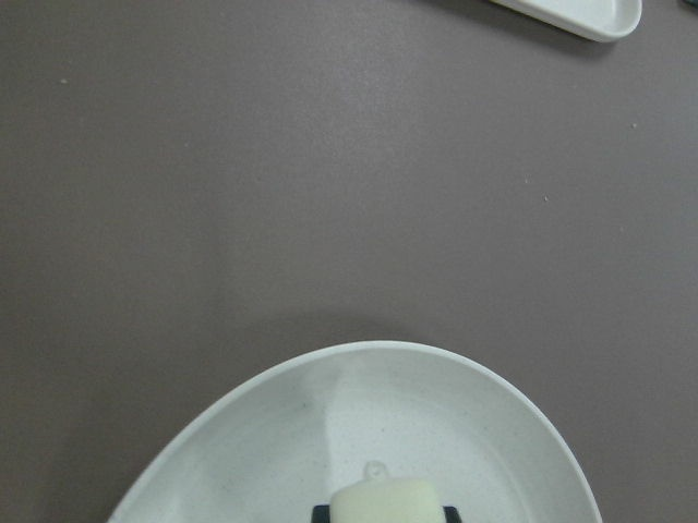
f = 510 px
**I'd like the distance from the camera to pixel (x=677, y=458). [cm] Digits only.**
26.0

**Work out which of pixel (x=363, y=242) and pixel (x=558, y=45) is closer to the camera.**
pixel (x=363, y=242)

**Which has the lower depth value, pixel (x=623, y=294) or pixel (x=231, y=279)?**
pixel (x=231, y=279)

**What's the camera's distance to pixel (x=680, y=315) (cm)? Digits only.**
28.0

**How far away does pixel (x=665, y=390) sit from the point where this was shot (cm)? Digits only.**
26.6

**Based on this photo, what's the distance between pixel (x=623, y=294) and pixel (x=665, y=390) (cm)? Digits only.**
5.5

